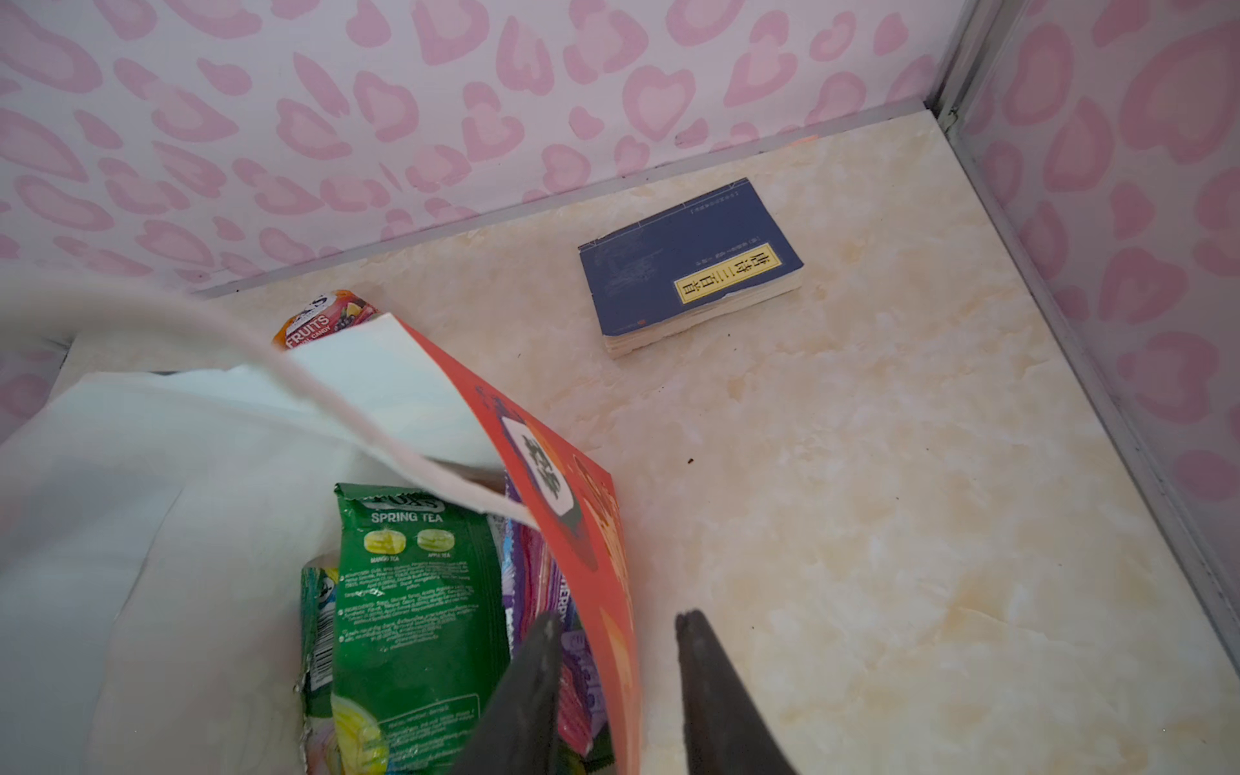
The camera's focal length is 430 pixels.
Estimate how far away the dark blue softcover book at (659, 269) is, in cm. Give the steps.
Physical span ≈ 18.4 cm
Opposite edges: (593, 297), (775, 222)
Span in pixels = √((775 - 593)² + (297 - 222)²) = 197 px
Depth = focal length · physical span / span in pixels = 430 · 18.4 / 197 = 40.2 cm
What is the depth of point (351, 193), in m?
0.503
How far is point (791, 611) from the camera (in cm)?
30.4
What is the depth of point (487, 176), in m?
0.501
